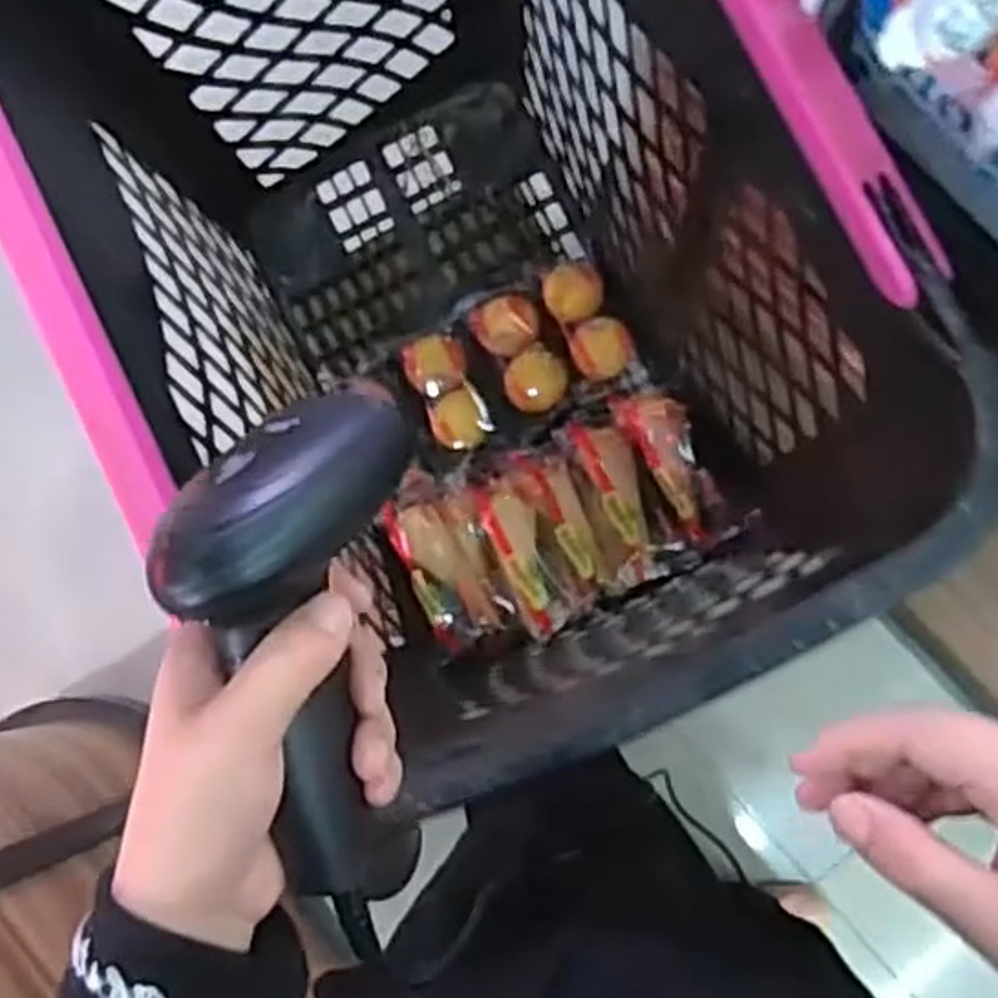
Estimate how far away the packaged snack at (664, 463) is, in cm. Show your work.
Endpoints: (625, 395), (707, 532)
Actual size ≈ 12.3 cm
Apparent size = sqrt((707 - 625)^2 + (532 - 395)^2) = 160 px
Focal length ≈ 1110 px
Distance = focal length * actual size / apparent size = 1110 * 12.3 / 160 = 85.3 cm
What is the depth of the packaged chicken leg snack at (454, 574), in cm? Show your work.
Endpoints: (411, 473), (489, 644)
Actual size ≈ 14.8 cm
Apparent size = sqrt((489 - 411)^2 + (644 - 473)^2) = 188 px
Distance = focal length * actual size / apparent size = 1110 * 14.8 / 188 = 87.4 cm
